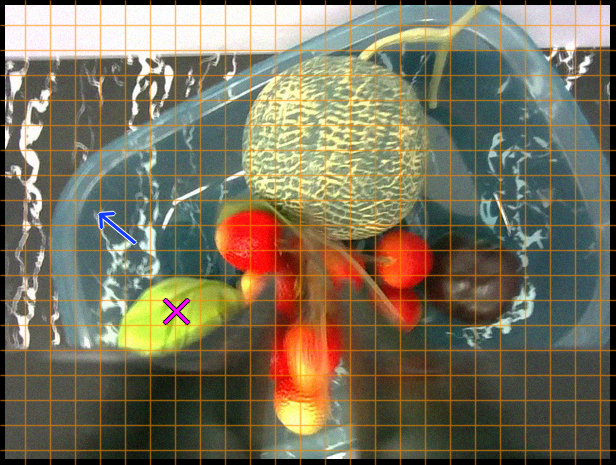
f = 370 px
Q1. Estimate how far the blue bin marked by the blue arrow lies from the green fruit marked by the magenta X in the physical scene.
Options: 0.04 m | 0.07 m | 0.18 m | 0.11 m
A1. 0.18 m

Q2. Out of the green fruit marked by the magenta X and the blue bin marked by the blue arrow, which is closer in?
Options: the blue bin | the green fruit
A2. the green fruit

